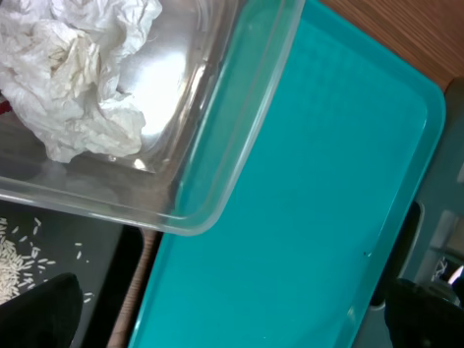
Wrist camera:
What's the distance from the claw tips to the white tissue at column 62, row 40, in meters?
0.168 meters
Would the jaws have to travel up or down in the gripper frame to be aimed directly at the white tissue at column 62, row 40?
up
